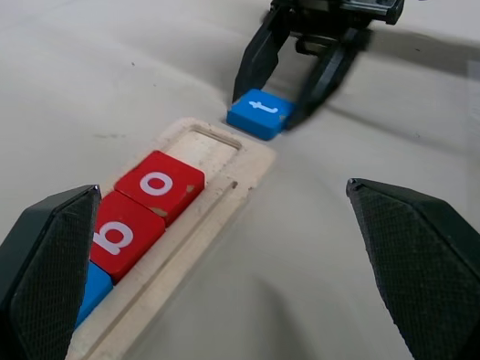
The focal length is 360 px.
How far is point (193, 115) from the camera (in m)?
0.223
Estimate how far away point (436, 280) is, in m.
0.067
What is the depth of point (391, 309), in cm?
8.2
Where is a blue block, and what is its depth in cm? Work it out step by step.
Position in the image: (261, 114)
Endpoints: (235, 102), (283, 124)
Size in the image = sqrt((283 - 235)^2 + (124 - 102)^2) = 53 px
Physical size ≈ 3.2 cm
Distance from the camera = focal length * physical size / size in the image = 360 * 3.2 / 53 = 21.7 cm
